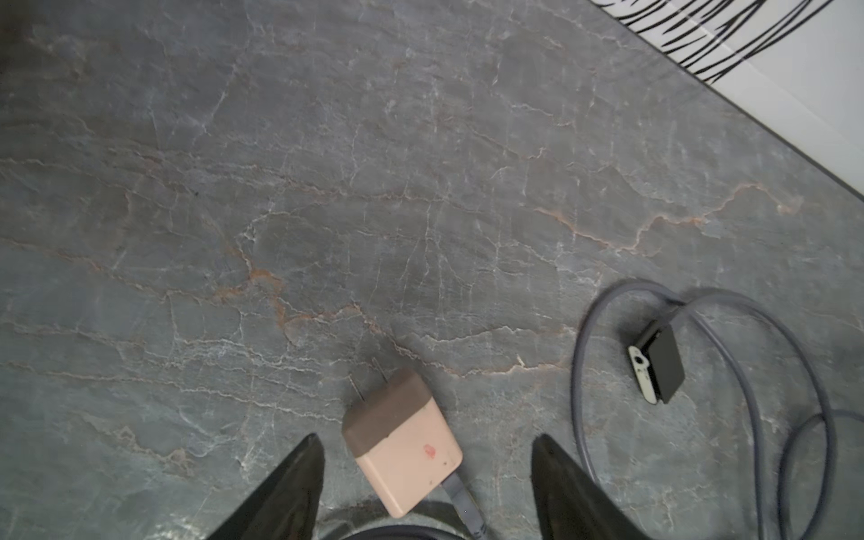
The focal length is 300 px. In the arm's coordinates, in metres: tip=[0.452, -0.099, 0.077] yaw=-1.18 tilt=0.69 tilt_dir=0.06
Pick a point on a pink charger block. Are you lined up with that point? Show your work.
Pink charger block: at (402, 444)
Spot straight below the gripper: (403, 409)
Offset right in the image: about 0.000 m
Offset up in the image: about -0.014 m
Image right, in the arm's axes = (cos(yaw), sin(yaw)) = (cos(-1.18), sin(-1.18)) = (0.381, -0.925)
Image up, in the arm's axes = (-sin(yaw), cos(yaw)) = (0.925, 0.381)
Move = offset right * image right + offset up * image up = 0.000 * (0.381, -0.925) + (-0.014) * (0.925, 0.381) = (-0.013, -0.005) m
Target = tip + move = (0.452, -0.099) + (-0.013, -0.005) = (0.439, -0.104) m
Distance to move = sqrt((-0.013)^2 + (-0.005)^2) = 0.014 m
Lined up (within 0.02 m)? 0.014 < 0.02, so yes
